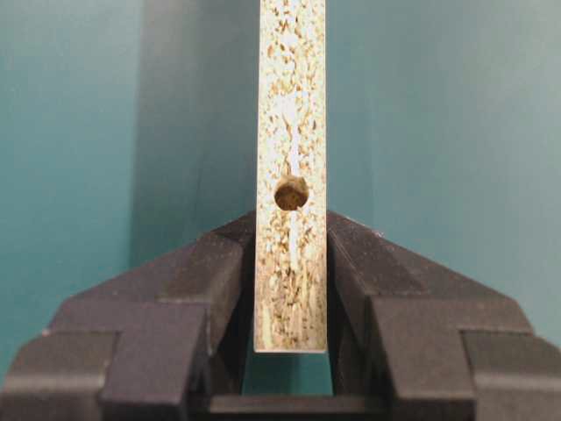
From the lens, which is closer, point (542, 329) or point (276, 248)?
point (276, 248)

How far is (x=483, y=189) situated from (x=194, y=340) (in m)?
0.121

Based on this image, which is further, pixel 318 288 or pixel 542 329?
pixel 542 329

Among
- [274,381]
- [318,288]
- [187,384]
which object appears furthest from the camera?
[274,381]

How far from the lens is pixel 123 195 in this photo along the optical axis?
170 millimetres

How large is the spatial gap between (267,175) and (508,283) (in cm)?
8.2

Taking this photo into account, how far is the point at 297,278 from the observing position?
0.121 m

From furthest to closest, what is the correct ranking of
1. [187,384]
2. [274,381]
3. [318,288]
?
1. [274,381]
2. [318,288]
3. [187,384]

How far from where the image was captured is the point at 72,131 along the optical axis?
17.3 centimetres

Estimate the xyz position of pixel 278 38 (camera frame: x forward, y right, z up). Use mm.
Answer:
(131, 2, 40)

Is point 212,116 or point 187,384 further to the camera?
point 212,116

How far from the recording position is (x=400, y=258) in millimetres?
109

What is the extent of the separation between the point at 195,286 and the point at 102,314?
0.055 feet

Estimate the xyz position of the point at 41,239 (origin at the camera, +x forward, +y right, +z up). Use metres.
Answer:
(0.168, -0.069, -0.010)

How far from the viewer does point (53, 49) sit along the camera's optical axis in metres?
0.178

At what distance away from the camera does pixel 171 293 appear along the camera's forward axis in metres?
0.090

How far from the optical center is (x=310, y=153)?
0.126 meters

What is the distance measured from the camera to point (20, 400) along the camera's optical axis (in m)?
0.069

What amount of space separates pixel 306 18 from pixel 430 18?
0.215 ft

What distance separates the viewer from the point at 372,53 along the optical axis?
17.7 centimetres

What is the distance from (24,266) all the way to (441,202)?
0.127 metres

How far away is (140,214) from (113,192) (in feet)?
0.036

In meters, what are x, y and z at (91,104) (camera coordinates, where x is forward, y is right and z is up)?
(0.175, -0.056, 0.032)
